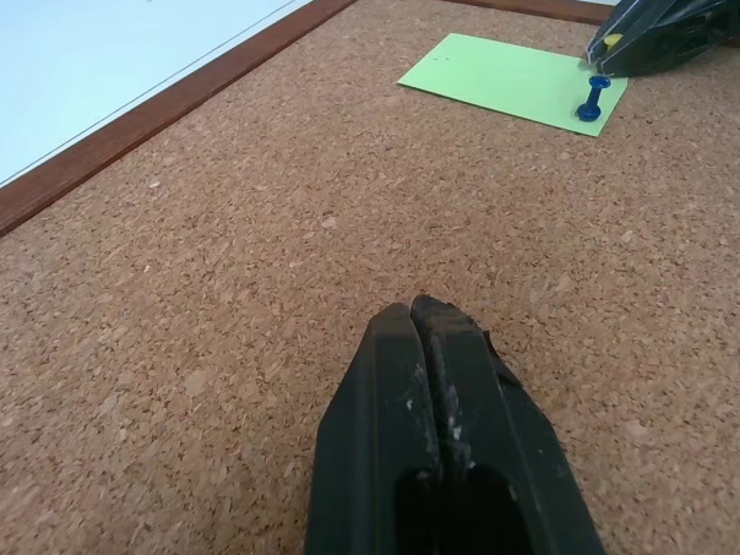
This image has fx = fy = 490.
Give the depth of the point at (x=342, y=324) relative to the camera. 11.4 centimetres
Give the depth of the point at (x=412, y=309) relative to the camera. 10.4 centimetres
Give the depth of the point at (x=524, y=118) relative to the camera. 16.4 centimetres
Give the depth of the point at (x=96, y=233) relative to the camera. 14.0 centimetres
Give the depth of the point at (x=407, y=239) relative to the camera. 13.1 centimetres
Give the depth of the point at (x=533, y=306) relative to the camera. 11.4 centimetres
